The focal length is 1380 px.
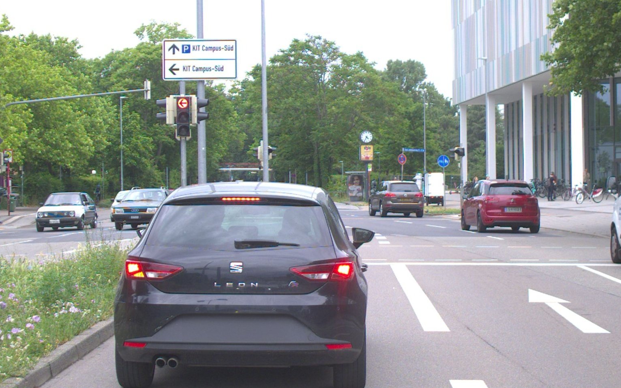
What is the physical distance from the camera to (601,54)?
1460 inches

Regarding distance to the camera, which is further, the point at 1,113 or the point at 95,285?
the point at 1,113

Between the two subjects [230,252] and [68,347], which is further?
[68,347]

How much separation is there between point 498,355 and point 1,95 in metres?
55.1

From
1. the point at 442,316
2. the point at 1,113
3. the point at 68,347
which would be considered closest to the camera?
the point at 68,347

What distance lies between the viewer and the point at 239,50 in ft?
106

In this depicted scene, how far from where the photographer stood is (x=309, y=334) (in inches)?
339

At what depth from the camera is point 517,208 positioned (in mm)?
39788

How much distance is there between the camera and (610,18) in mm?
36612

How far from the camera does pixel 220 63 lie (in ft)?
106

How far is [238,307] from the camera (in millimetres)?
8619

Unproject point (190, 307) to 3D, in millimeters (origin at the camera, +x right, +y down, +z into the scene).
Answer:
(-755, 708, 8701)

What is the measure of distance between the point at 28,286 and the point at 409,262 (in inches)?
392

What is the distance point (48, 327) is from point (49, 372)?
6.21 ft

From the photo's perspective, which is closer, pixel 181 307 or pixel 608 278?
pixel 181 307

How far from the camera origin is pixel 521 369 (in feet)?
36.1

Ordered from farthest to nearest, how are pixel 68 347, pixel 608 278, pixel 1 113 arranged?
pixel 1 113, pixel 608 278, pixel 68 347

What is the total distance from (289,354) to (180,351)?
69 cm

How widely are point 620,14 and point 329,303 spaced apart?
97.3 ft

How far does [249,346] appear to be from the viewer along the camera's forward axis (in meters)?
8.64

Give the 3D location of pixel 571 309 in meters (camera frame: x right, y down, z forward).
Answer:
(2.97, 1.31, 15.80)

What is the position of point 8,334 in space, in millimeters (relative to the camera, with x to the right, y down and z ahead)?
(-2293, 1060, 10470)

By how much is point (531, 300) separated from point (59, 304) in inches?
251
